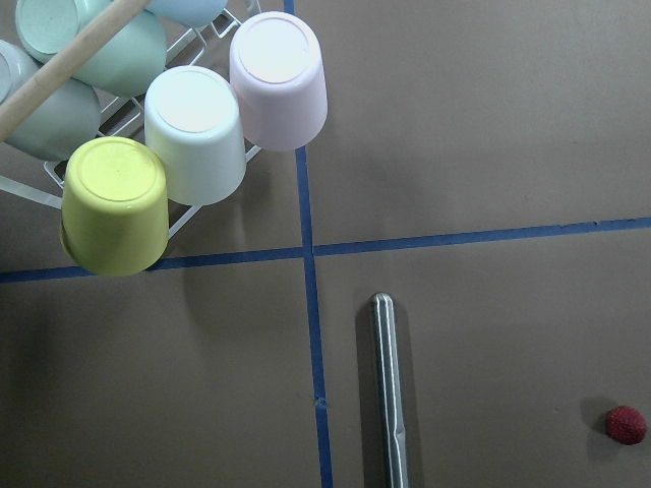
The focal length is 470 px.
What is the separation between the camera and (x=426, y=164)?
1.450 ft

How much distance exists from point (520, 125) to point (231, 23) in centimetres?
29.3

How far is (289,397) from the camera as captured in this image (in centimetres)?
41.8

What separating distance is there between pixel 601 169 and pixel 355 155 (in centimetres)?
22.9

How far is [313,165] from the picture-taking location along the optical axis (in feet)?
1.46

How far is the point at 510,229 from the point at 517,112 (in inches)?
4.43

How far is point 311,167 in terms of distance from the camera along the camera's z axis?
17.46 inches

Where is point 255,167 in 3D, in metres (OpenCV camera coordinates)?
(-0.066, -0.075, 0.444)

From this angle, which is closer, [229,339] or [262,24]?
[262,24]

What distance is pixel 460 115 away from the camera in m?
0.45

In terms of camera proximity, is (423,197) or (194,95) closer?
(194,95)

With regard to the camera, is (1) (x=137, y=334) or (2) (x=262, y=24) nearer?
(2) (x=262, y=24)

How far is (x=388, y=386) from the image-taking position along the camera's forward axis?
40.2cm

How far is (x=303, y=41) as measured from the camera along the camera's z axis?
298 mm

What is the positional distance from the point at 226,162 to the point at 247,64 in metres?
0.07

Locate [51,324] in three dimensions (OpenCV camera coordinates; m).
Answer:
(-0.249, 0.071, 0.429)

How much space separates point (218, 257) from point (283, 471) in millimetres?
196

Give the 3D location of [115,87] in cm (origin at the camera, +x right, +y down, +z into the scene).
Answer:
(-16.5, -12.4, 37.0)

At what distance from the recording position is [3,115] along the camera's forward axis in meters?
0.28

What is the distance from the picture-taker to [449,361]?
1.377ft

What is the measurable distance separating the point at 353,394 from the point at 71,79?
33.9 cm
